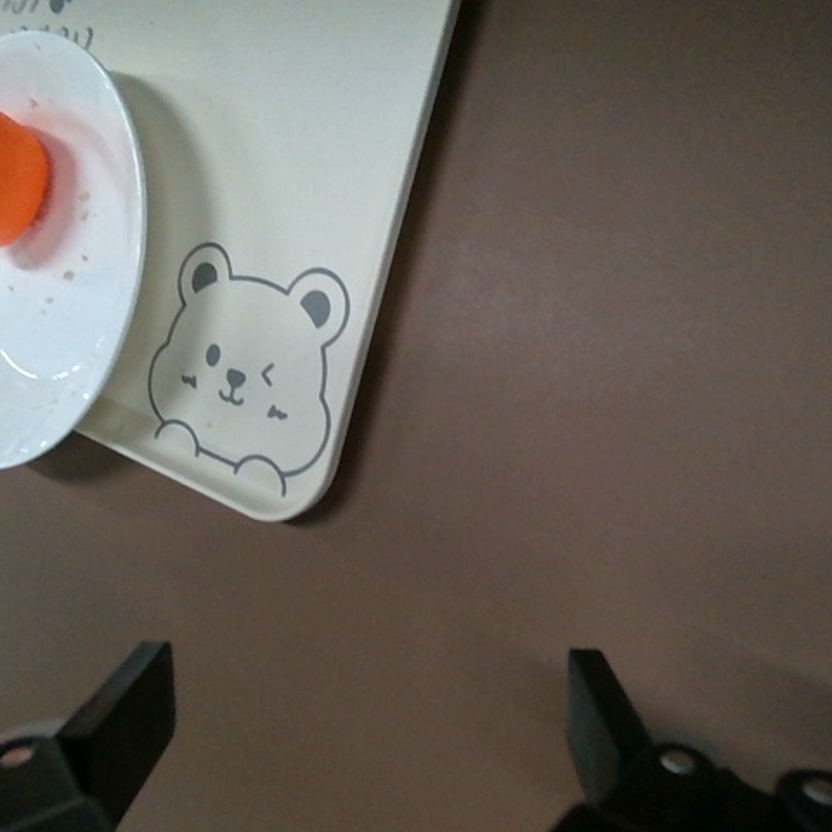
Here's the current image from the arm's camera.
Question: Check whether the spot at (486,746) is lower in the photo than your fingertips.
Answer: yes

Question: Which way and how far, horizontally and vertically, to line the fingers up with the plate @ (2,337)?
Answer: left 0.229m and up 0.081m

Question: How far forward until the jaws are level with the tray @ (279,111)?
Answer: 0.165m

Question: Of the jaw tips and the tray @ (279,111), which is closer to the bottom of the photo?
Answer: the jaw tips

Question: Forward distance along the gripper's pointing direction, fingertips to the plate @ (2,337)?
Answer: 0.234m

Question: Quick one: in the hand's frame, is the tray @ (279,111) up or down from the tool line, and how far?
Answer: up 0.183m

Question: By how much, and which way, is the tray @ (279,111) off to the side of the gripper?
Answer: left 0.052m

